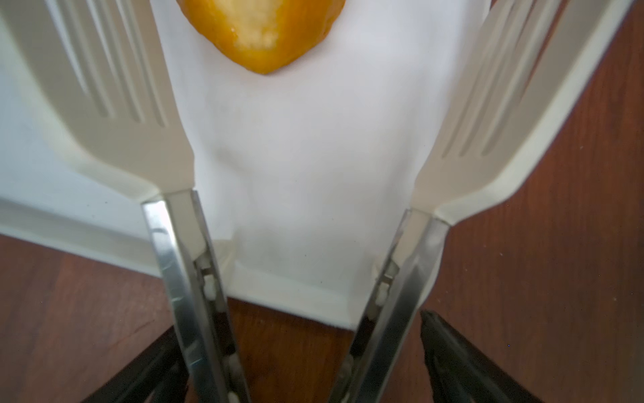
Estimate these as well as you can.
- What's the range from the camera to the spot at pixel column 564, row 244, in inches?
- 5.1 inches
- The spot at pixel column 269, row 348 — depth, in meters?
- 0.099 meters
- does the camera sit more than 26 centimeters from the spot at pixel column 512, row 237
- No
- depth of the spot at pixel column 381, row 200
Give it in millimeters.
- 112 millimeters
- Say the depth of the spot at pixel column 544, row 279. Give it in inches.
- 4.9 inches
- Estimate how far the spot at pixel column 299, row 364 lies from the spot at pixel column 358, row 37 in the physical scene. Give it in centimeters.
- 15.1 centimeters
